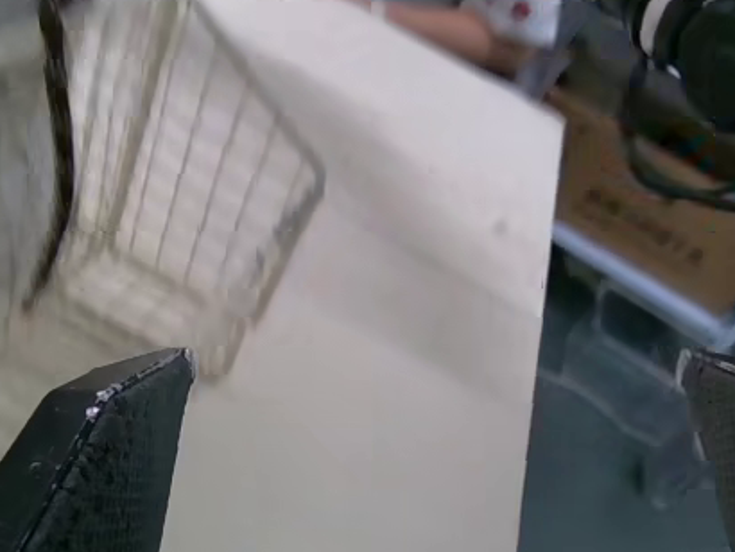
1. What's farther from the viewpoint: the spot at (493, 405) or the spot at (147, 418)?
The spot at (493, 405) is deeper.
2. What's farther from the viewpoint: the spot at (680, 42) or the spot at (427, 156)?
The spot at (427, 156) is deeper.
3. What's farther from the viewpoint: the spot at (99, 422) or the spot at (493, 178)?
The spot at (493, 178) is deeper.
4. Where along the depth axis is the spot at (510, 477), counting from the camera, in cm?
Its depth is about 34.0 cm.
